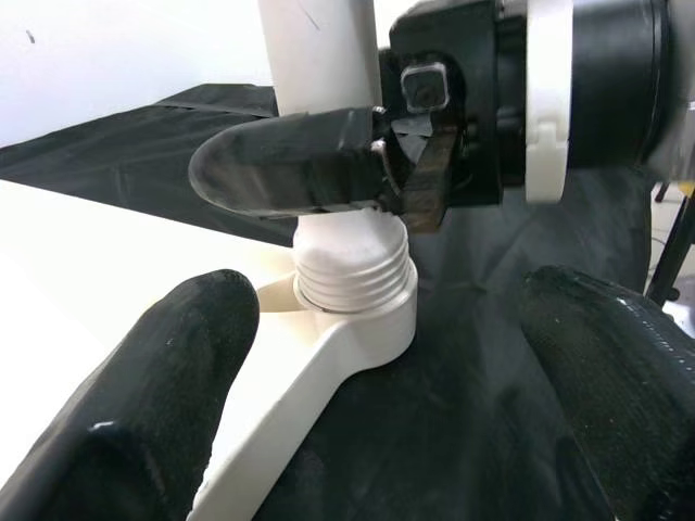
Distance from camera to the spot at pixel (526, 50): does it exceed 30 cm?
nope

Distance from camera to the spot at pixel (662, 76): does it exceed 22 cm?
nope

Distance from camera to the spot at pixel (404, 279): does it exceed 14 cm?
yep

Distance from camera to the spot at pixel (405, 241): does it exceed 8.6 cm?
yep

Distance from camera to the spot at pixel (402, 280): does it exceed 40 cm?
nope

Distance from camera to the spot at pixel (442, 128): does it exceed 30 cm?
nope

